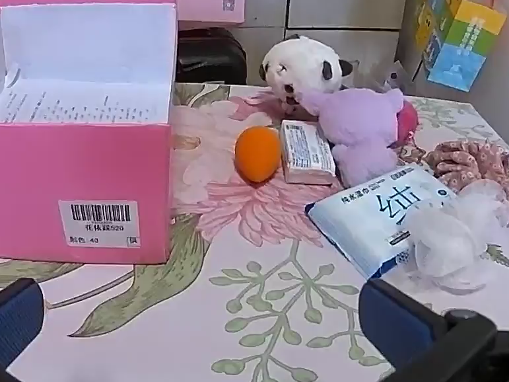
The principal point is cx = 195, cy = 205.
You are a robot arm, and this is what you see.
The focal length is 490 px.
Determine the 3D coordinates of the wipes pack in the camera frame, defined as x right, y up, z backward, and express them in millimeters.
122, -39, -350

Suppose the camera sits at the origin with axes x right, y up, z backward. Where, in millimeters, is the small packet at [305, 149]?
95, 16, -419

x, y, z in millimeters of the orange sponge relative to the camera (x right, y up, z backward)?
51, 15, -401

